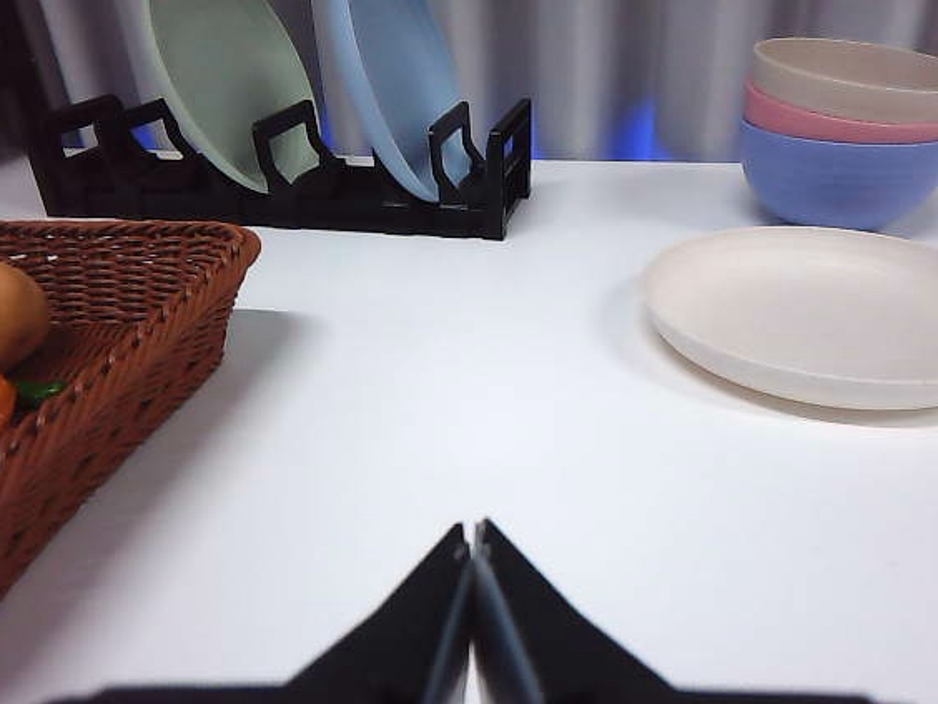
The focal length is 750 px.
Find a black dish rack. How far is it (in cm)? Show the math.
Location: (115, 178)
Edge pixels: (32, 164), (529, 170)
Size in the image = sqrt((529 - 32)^2 + (170 - 164)^2) = 497 px
Actual size: about 40.6 cm
Depth = focal length * actual size / size in the image = 750 * 40.6 / 497 = 61.3 cm
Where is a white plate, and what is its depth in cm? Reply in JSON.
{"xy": [810, 315], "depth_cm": 42.9}
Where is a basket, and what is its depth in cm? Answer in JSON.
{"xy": [140, 292], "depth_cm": 41.5}
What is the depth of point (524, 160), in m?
0.63
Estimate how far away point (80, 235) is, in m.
0.41
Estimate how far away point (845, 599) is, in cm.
25.7
